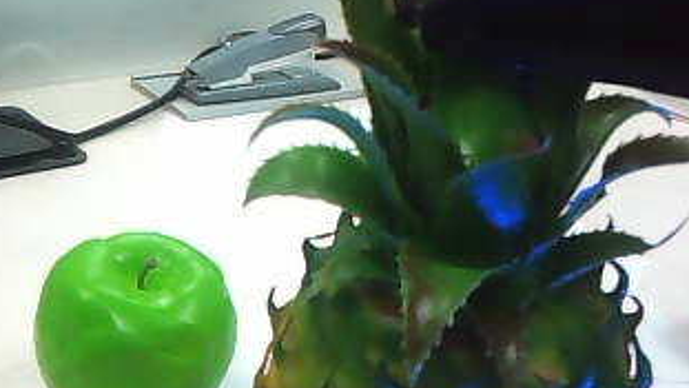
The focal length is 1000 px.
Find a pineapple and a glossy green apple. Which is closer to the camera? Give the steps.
Pineapple: pixel (455, 373), depth ≈ 23.4 cm
Glossy green apple: pixel (136, 320), depth ≈ 36.5 cm
Depths: 23.4 < 36.5
Answer: pineapple
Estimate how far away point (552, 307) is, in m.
0.229
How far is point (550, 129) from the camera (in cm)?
21.3
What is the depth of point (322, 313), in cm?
25.1
